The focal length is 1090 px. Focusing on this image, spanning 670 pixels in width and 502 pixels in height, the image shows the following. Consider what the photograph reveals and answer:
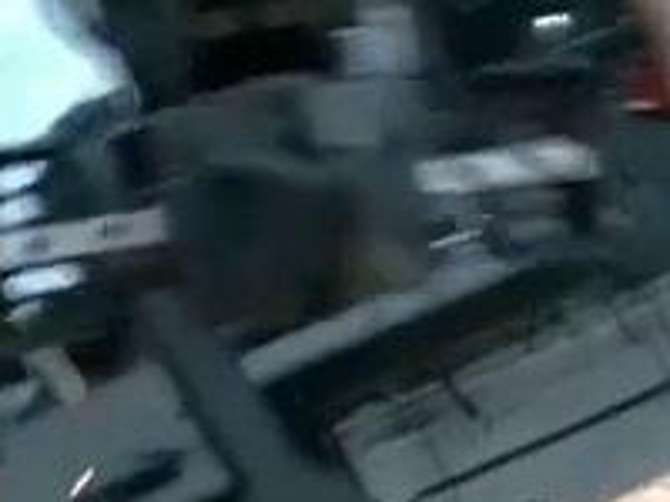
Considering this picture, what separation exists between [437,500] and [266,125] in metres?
2.610

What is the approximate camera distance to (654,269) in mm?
3617

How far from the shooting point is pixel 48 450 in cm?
141.3

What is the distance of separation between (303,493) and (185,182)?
0.369 m

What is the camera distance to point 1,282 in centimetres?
30.6

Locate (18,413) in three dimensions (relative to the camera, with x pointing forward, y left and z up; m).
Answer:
(3.115, 0.925, -0.476)

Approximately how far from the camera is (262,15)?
1.080 ft

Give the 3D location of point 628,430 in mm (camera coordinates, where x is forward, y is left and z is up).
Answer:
(2781, -756, -466)

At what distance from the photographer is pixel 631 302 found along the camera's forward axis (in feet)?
11.848

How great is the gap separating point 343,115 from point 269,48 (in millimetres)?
40

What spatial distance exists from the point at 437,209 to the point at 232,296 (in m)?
0.067

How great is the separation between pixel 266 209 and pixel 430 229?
0.190 ft

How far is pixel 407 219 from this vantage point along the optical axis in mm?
295

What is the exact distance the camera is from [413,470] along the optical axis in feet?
10.014

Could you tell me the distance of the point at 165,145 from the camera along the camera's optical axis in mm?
300

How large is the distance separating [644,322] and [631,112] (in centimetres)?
81.5

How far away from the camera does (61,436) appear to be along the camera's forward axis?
4.765 feet

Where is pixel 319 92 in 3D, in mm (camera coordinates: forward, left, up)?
(317, 5, 45)
